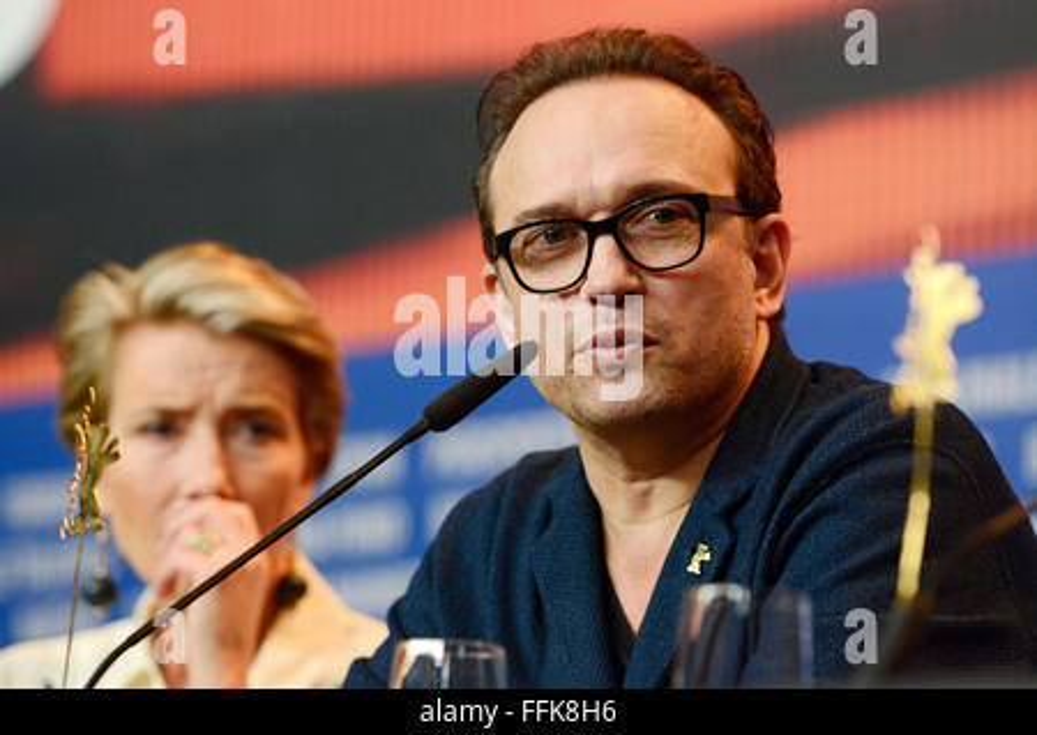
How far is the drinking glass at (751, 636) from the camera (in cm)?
217.4
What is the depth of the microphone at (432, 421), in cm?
238.6
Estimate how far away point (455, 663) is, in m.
2.198
